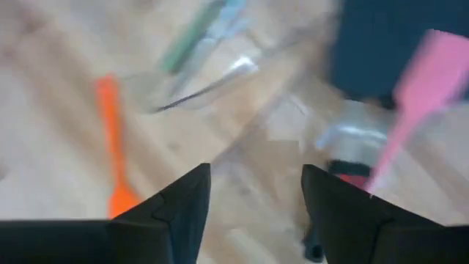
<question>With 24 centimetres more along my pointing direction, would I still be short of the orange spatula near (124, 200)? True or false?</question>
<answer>False.</answer>
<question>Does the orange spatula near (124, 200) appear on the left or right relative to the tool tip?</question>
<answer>Left.</answer>
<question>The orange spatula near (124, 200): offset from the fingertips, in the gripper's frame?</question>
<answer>Left by 14.8 centimetres, down by 12.7 centimetres and forward by 15.1 centimetres.</answer>
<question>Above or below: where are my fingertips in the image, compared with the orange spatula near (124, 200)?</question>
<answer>Above.</answer>
